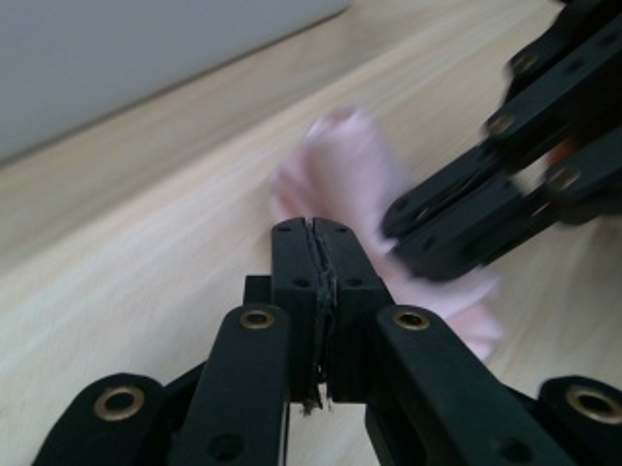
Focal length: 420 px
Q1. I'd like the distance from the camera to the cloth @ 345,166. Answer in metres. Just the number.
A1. 0.123

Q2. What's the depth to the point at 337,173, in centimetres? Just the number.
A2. 12.4

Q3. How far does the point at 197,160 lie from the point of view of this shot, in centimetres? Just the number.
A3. 17.4

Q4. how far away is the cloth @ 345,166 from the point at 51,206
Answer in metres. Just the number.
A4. 0.105

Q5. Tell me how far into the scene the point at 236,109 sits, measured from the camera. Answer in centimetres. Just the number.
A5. 19.9

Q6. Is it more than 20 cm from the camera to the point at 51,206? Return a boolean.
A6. False

